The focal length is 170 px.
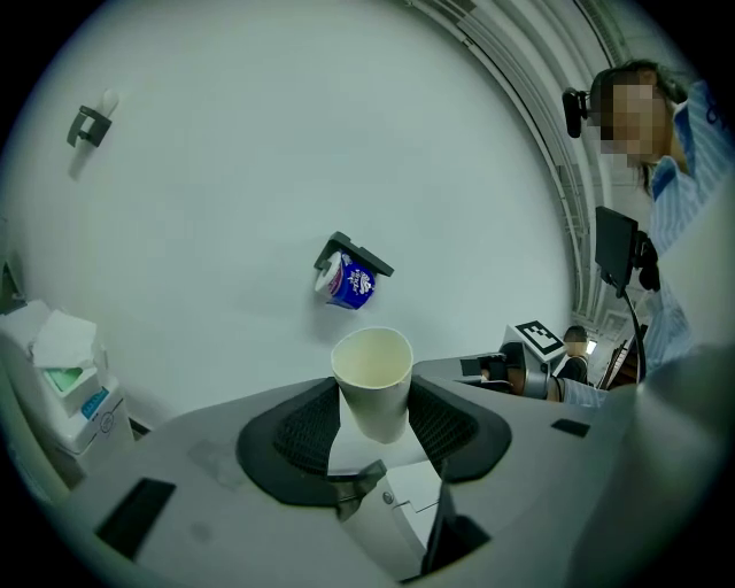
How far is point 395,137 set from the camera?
1.433 ft

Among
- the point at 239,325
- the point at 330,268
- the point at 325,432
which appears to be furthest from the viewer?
the point at 239,325

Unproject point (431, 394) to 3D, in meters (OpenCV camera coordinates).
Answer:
(0.034, 0.056, 0.085)

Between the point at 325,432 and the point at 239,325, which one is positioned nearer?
the point at 325,432

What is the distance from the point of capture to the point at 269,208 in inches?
14.61

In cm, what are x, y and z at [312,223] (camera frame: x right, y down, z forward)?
(-14.9, -18.2, 42.0)

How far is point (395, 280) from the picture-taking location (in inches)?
21.42

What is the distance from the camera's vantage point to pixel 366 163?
0.430 meters

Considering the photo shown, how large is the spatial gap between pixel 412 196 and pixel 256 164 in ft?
1.493

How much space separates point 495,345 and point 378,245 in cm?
95.2

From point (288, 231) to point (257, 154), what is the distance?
225mm

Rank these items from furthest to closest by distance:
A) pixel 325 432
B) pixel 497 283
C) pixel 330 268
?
pixel 497 283
pixel 330 268
pixel 325 432

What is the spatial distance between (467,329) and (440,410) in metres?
0.794

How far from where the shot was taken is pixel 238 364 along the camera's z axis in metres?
0.414

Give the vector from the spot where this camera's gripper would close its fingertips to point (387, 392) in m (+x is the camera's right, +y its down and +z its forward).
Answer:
(0.002, 0.002, -0.021)

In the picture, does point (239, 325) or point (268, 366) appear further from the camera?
point (268, 366)

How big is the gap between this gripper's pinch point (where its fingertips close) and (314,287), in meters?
0.389

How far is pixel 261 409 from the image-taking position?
6.1 cm

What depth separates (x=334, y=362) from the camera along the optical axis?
99 mm

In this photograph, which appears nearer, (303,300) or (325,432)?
(325,432)

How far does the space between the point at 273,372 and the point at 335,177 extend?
1.935 ft

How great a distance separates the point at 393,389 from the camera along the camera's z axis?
0.090 metres

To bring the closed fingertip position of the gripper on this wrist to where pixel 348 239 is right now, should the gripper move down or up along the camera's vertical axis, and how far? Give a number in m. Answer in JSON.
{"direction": "up", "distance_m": 0.172}

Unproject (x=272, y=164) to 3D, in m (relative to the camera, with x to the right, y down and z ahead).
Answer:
(-0.247, -0.326, 0.345)

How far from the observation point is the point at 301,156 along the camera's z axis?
36.6 centimetres

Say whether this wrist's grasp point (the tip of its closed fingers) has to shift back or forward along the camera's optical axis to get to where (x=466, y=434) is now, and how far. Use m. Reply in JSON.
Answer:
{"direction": "back", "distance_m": 0.053}

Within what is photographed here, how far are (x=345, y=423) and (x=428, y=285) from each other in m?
0.628
